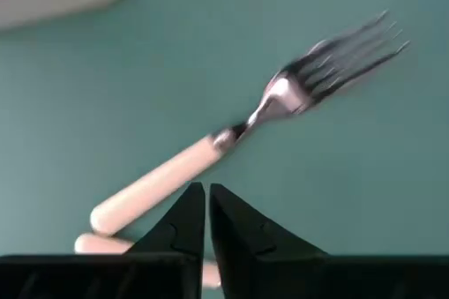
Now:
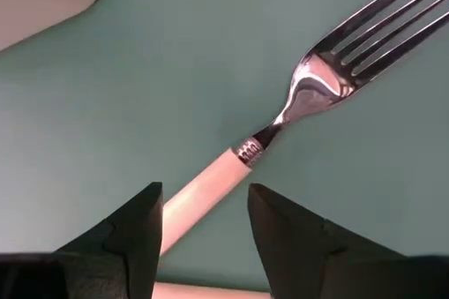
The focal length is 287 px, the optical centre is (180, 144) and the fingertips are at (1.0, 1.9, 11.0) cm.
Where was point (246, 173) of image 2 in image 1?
[219, 156]
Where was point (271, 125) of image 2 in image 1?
[245, 121]
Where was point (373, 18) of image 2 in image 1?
[332, 49]
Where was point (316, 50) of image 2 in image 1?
[288, 69]
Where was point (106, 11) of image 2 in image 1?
[126, 6]
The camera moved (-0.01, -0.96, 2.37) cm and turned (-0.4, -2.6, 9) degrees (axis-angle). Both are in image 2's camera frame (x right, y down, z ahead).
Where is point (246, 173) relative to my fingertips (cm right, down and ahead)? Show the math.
Same point in image 1: (219, 156)
Lens distortion: small
Corrected for the turn = (219, 156) rotated by (0.4, 2.6, -9) degrees = (234, 147)
Shift in y = 147 - 173 = -26 px
Pixels from centre = 147 - 144 = 3 px
Depth = (focal length * move down - pixels from centre * move ahead) / shift = (287 * (-0.96) - 3 * 2.37) / (-26) = (-275.52 - 7.11) / (-26) = -282.63 / (-26) = 10.9 cm
Right of the camera = (x - centre x) * depth / focal length = (246 - 180) * 10.9 / 287 = 2.5 cm
Down from the camera = (y - centre y) * depth / focal length = (173 - 144) * 10.9 / 287 = 1.1 cm
Offset = (right, down, depth) - fingertips = (2.5, 1.1, 10.9) - (1.0, 1.9, 11.0) = (1.5, -0.8, -0.1) cm
Would the fingertips close on that exact spot? yes
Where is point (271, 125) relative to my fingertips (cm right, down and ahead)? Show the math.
Same point in image 1: (245, 121)
Lens distortion: small
Corrected for the turn = (245, 121) rotated by (0.4, 2.6, -9) degrees = (254, 108)
Shift in x = 254 - 271 = -17 px
Pixels from centre = 254 - 180 = 74 px
Depth = (focal length * move right - pixels from centre * move ahead) / shift = (287 * (-0.01) - 74 * 2.37) / (-17) = (-2.87 - 175.38) / (-17) = -178.25 / (-17) = 10.5 cm
Right of the camera = (x - centre x) * depth / focal length = (271 - 180) * 10.5 / 287 = 3.3 cm
Down from the camera = (y - centre y) * depth / focal length = (125 - 144) * 10.5 / 287 = -0.7 cm
Offset = (right, down, depth) - fingertips = (3.3, -0.7, 10.5) - (1.0, 1.9, 11.0) = (2.3, -2.6, -0.5) cm
Would the fingertips close on that exact spot? no
